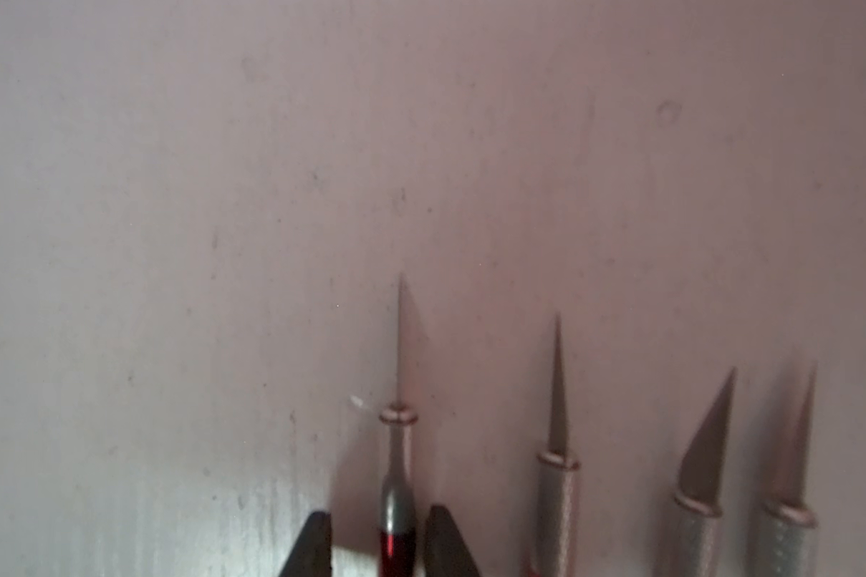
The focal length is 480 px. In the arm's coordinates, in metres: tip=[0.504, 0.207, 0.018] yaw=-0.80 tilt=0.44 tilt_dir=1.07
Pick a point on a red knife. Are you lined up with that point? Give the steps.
Red knife: at (396, 569)
Where the gripper would land: (385, 529)
Gap right in the image ≈ 0.003 m
Gap up in the image ≈ -0.007 m
Image right, in the arm's axes = (cos(yaw), sin(yaw)) = (cos(-0.80), sin(-0.80)) = (0.697, -0.717)
Image up, in the arm's axes = (-sin(yaw), cos(yaw)) = (0.717, 0.697)
Move = gap right × image right + gap up × image up = 0.003 × (0.697, -0.717) + (-0.007) × (0.717, 0.697) = (-0.003, -0.007) m
New position = tip + move = (0.504, 0.207) + (-0.003, -0.007) = (0.501, 0.200) m
Length of the move = √((-0.003)² + (-0.007)²) = 0.008 m
Lined up (within 0.02 m)? 0.008 < 0.02, so yes
